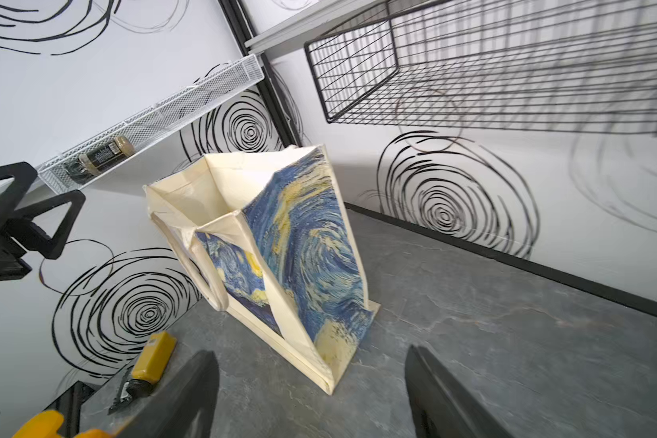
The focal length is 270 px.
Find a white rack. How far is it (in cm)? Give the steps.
Pixel: (161, 119)
Edge pixels: (144, 110), (160, 140)
Apparent size = sqrt((160 - 144)^2 + (140 - 110)^2) = 34 px
Actual size ≈ 6.3 cm
Distance from the camera = focal length * actual size / apparent size = 270 * 6.3 / 34 = 50.0 cm
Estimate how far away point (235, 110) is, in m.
0.690
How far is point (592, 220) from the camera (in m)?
0.357
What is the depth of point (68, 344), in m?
0.585
